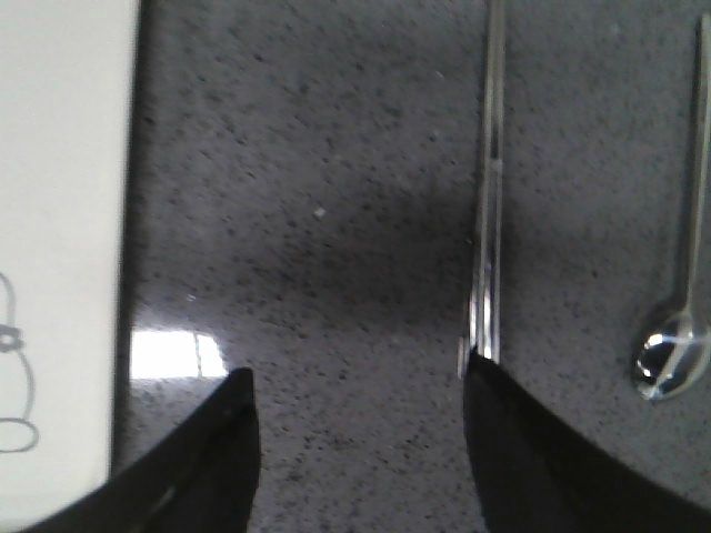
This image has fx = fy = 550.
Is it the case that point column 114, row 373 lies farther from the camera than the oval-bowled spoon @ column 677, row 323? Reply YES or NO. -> NO.
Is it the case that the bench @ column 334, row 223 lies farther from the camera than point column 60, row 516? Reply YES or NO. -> YES.
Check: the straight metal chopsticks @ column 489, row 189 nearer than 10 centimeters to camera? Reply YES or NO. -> NO.
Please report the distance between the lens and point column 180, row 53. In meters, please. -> Approximately 0.215 meters.
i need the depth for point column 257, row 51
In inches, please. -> Approximately 8.7 inches.
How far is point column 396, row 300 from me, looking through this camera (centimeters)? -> Approximately 23.5 centimeters.
